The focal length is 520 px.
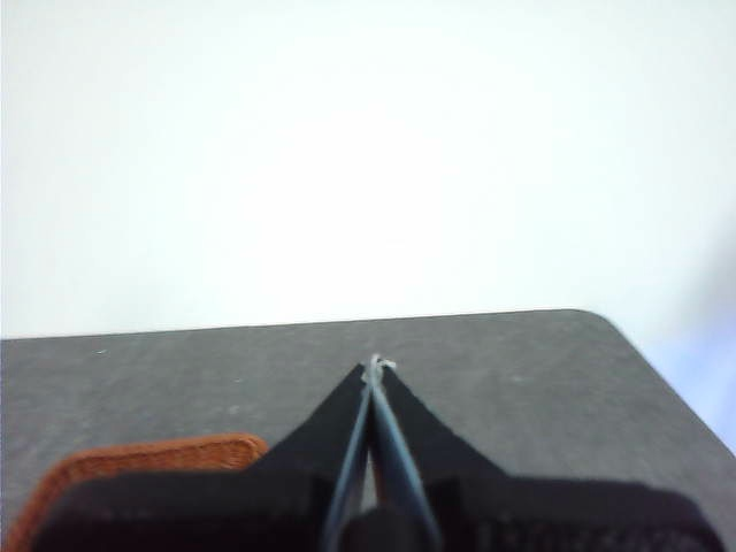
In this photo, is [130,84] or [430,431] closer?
[430,431]

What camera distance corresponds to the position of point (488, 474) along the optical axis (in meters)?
0.078

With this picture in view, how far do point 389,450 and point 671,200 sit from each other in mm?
783

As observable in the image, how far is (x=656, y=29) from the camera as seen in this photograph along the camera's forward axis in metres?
0.641

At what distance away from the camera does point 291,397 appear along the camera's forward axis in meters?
0.636

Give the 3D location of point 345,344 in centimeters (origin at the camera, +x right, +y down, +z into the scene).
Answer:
(-4.5, 10.0, 74.0)

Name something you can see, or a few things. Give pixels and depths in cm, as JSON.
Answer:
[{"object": "basket", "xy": [137, 457], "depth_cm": 46.9}]

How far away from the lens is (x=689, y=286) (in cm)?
81.4

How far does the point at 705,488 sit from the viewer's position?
19.94 inches

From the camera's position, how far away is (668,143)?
27.83 inches

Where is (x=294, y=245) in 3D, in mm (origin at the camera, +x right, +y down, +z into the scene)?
(-116, -41, 729)

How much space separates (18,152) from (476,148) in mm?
581

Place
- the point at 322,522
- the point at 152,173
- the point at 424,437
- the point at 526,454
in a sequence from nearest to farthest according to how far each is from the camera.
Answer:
1. the point at 322,522
2. the point at 424,437
3. the point at 526,454
4. the point at 152,173

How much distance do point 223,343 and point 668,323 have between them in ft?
2.292

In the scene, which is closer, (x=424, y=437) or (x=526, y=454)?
(x=424, y=437)

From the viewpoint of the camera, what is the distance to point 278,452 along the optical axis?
0.085 m

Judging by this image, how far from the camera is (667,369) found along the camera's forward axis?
89.0cm

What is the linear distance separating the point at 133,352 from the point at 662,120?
783 millimetres
